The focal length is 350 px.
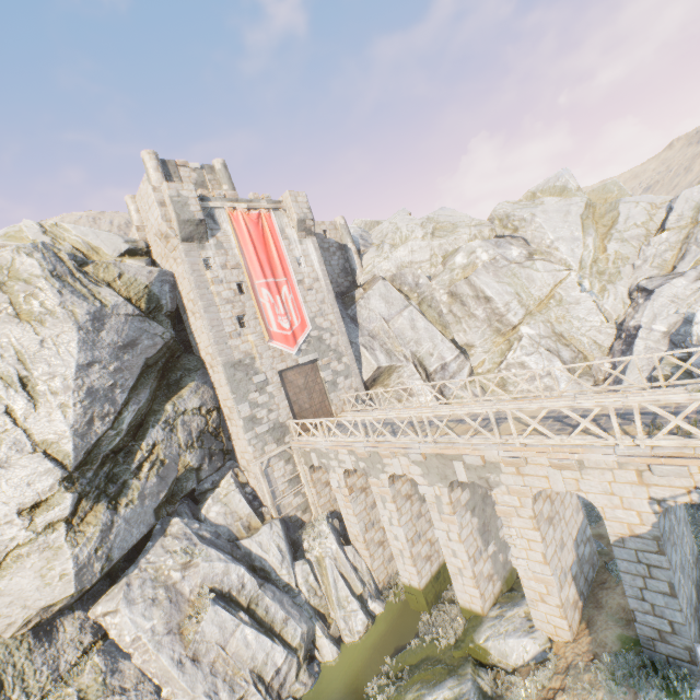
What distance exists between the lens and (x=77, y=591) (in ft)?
40.2

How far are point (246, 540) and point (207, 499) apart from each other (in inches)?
118

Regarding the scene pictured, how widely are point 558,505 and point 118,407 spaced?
1744cm

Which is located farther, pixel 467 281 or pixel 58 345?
pixel 467 281

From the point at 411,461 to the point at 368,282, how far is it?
1868 centimetres

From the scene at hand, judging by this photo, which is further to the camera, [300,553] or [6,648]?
[300,553]

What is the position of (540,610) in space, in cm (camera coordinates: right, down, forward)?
(628, 859, 1152)

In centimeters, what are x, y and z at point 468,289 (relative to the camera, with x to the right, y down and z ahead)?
(936, -479, 2759)

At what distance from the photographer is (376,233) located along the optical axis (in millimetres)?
33406

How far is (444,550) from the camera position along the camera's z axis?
1386 centimetres

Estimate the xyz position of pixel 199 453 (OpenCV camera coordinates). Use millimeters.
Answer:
(-7580, 5209, 17641)

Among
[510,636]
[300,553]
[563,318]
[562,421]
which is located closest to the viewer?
[562,421]

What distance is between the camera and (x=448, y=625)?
14.4 meters

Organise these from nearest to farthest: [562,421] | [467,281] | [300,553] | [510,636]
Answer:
[562,421]
[510,636]
[300,553]
[467,281]

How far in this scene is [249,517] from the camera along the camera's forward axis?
1766cm

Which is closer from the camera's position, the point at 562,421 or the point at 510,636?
the point at 562,421

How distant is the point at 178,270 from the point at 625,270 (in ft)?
95.0

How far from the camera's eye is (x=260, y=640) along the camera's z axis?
13875mm

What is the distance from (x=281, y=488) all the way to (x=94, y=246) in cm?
1633

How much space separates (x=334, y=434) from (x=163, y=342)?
9.80m

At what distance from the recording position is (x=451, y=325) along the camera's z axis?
28.2 metres

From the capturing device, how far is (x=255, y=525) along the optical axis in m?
17.6

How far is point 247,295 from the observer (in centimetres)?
1973
